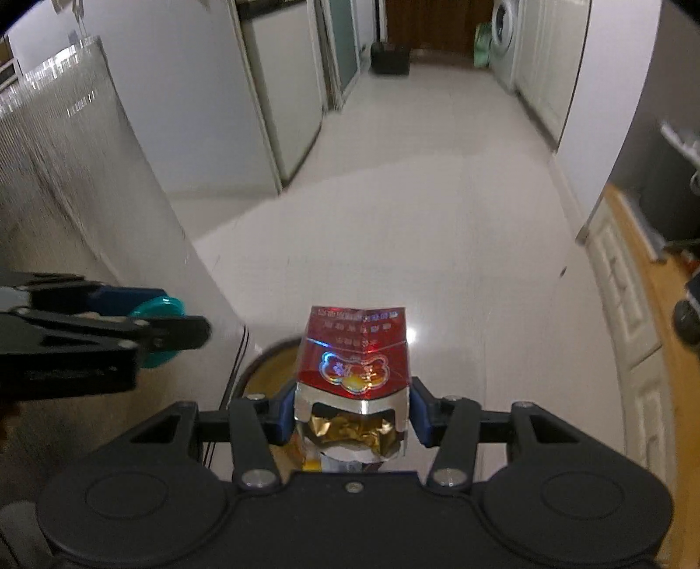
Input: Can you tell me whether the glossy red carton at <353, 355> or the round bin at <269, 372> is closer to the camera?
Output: glossy red carton
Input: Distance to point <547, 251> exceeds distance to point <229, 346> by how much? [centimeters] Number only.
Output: 18.5
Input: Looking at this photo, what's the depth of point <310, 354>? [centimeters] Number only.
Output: 13.0
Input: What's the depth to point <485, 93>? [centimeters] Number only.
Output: 161.9
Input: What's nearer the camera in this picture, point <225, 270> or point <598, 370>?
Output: point <598, 370>
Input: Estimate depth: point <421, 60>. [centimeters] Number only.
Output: 202.8
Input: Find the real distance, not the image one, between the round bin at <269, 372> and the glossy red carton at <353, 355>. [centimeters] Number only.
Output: 42.1
